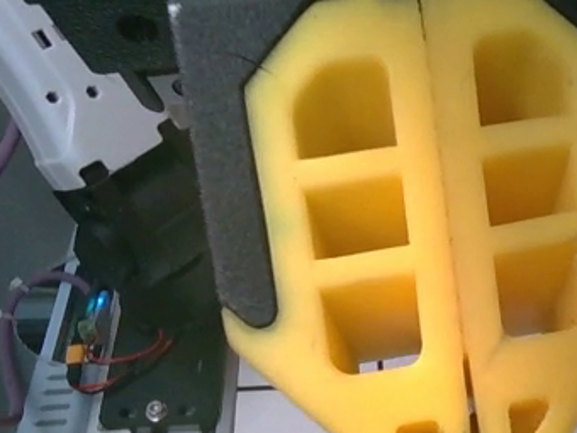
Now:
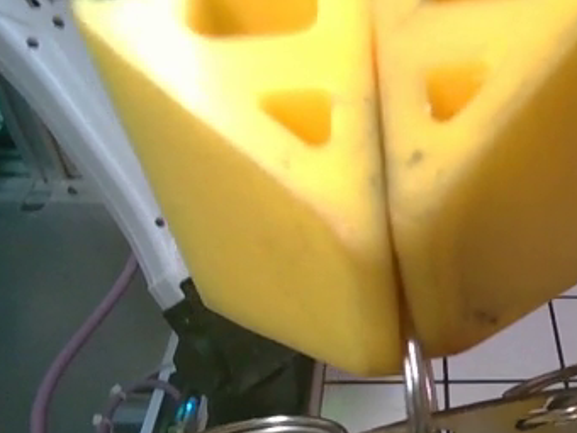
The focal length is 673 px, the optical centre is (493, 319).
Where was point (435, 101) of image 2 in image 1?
moved
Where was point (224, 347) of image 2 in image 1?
[128, 236]
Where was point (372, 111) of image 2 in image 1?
moved
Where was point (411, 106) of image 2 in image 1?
moved
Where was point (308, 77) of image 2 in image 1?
moved
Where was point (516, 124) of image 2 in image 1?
moved
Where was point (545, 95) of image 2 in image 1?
moved
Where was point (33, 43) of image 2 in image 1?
out of view
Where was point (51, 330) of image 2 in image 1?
out of view
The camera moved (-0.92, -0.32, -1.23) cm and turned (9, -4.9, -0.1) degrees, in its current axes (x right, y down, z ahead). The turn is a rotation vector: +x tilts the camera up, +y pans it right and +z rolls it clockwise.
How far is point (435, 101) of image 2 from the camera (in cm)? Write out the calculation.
Match in image 1: it moved, so can't triangulate
Depth ≈ 5.1 cm
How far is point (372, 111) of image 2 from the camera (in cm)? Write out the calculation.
Match in image 1: it moved, so can't triangulate
Depth ≈ 4.9 cm
